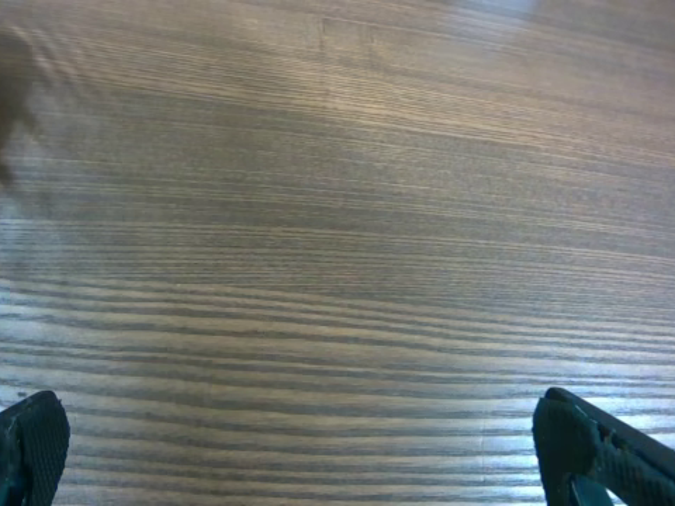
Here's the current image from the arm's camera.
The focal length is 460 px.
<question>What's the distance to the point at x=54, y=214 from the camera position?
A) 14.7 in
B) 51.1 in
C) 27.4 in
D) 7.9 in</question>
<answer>D)</answer>
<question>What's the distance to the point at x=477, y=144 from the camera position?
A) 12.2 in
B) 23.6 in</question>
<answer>A)</answer>
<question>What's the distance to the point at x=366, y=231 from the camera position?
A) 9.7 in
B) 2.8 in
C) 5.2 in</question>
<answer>A)</answer>
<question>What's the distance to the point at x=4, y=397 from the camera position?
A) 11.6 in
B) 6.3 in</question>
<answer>B)</answer>
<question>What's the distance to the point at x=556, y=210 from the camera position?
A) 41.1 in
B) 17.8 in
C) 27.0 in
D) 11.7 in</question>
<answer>D)</answer>
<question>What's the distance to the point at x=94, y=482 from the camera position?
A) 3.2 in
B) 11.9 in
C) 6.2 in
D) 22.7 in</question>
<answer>C)</answer>
